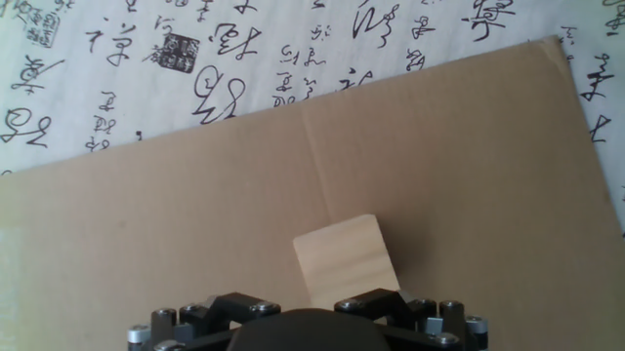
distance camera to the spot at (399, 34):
15 inches.
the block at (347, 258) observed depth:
12 inches.
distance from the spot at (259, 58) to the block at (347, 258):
7 inches.
